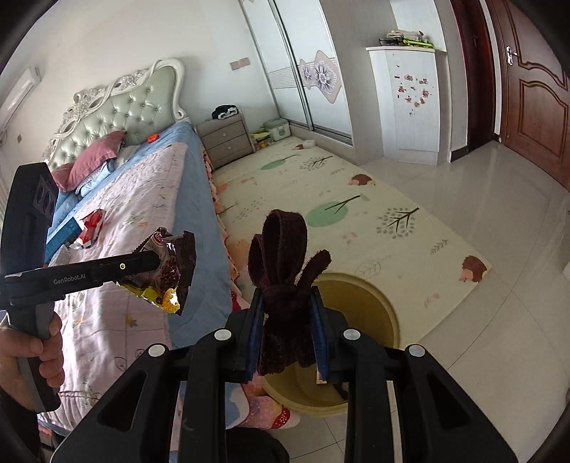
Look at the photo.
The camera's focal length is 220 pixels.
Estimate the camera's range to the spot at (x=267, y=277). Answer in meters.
around 0.115 meters
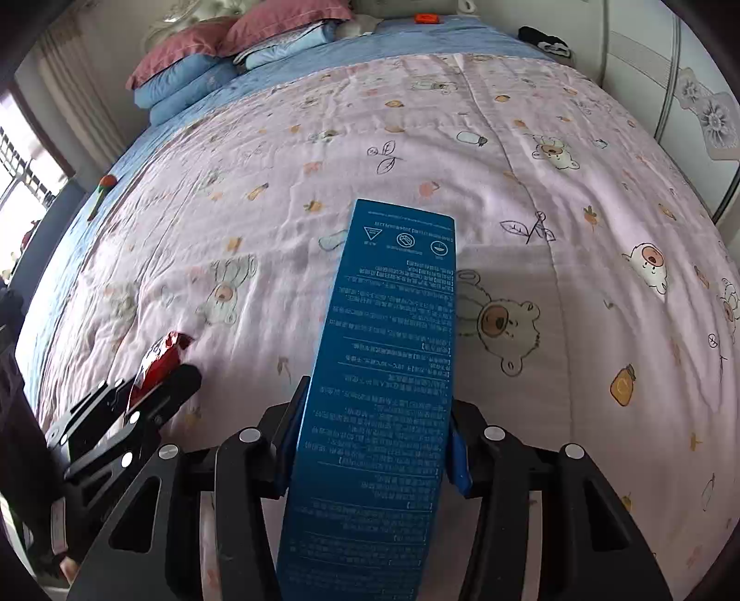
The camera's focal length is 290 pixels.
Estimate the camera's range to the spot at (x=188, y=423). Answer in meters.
around 0.142 meters
